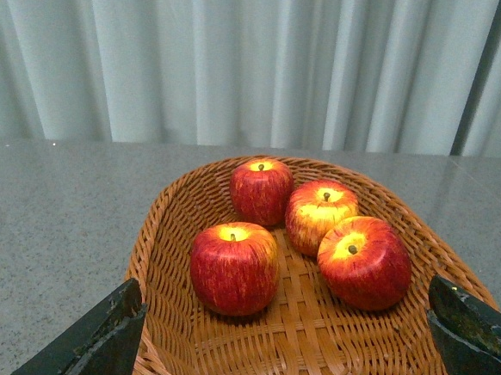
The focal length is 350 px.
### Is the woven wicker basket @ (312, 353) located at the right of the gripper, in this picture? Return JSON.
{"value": true}

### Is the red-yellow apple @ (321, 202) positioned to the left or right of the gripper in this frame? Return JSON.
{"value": "right"}

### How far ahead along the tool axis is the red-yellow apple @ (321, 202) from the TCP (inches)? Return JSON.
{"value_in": 7.7}

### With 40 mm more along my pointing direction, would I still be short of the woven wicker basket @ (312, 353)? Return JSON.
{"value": true}

